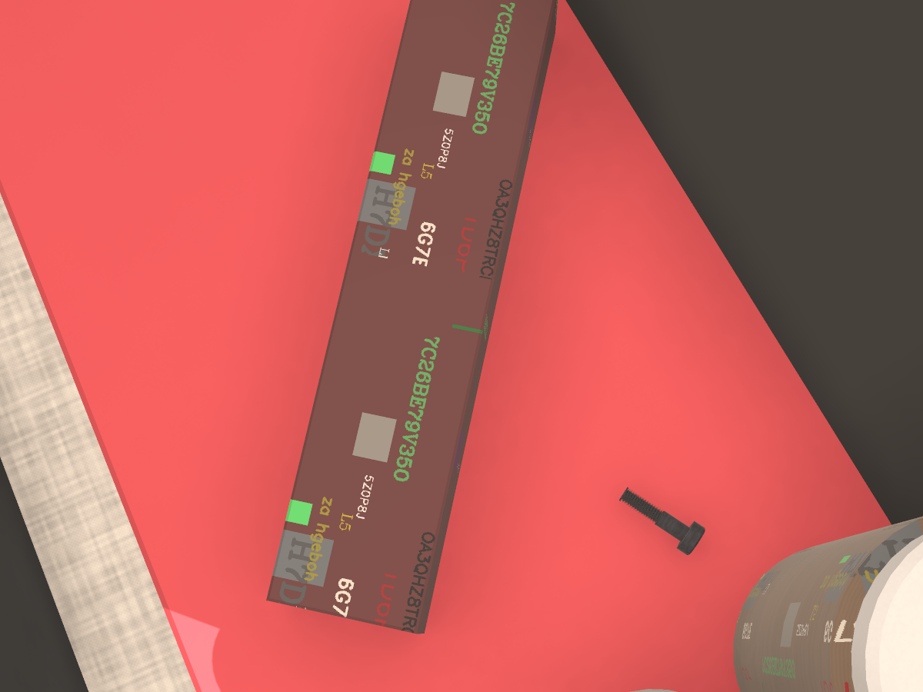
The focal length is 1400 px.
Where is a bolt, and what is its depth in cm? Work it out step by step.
Position in the image: (667, 522)
Edge pixels: (623, 493), (698, 543)
Size in pixels = √((698 − 623)² + (543 − 493)²) = 90 px
Actual size ≈ 2.6 cm
Depth = focal length × actual size / size in pixels = 1400 × 2.6 / 90 = 40.4 cm
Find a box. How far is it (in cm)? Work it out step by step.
Position in the image: (414, 313)
Edge pixels: (342, 285), (492, 318)
Size in pixels = √((492 − 342)² + (318 − 285)²) = 154 px
Actual size ≈ 4.3 cm
Depth = focal length × actual size / size in pixels = 1400 × 4.3 / 154 = 39.1 cm
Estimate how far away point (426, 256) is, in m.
0.39
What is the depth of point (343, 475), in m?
0.38
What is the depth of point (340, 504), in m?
0.38
